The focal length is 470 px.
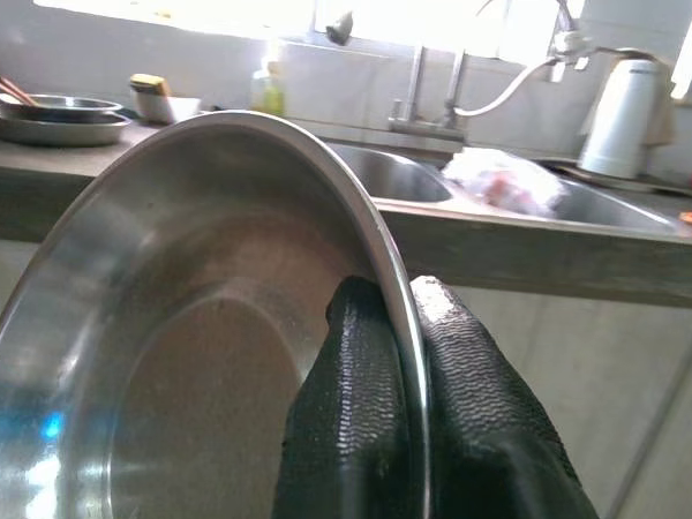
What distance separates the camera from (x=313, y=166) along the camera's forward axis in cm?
9.9

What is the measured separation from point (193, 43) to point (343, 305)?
3.369 ft

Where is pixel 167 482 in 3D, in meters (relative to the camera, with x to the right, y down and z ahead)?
(-0.056, 0.070, 0.149)

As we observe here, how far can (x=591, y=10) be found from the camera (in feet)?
3.272

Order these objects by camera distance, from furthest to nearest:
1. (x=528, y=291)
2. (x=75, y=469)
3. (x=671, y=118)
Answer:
(x=671, y=118) → (x=528, y=291) → (x=75, y=469)

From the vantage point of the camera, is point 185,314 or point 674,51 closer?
point 185,314

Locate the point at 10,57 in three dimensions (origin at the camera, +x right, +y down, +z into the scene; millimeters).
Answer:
(-671, -406, 948)

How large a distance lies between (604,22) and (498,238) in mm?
770

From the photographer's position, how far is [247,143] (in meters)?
0.126

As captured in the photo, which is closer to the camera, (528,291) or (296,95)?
(528,291)

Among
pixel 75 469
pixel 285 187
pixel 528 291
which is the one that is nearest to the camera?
pixel 285 187

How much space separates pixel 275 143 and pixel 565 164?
107.6cm

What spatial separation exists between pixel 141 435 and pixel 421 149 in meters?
0.976

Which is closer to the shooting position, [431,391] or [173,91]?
[431,391]

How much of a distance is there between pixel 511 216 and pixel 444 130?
403 mm

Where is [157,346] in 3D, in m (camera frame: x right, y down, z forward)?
(-0.068, 0.032, 0.172)

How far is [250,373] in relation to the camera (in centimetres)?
14.4

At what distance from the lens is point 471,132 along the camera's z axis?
1.066 meters

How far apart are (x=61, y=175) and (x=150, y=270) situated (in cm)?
41.4

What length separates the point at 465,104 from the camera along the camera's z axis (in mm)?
1034

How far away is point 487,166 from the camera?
71.8cm

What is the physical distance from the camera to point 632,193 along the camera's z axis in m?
0.923

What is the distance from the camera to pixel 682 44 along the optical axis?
1037 mm
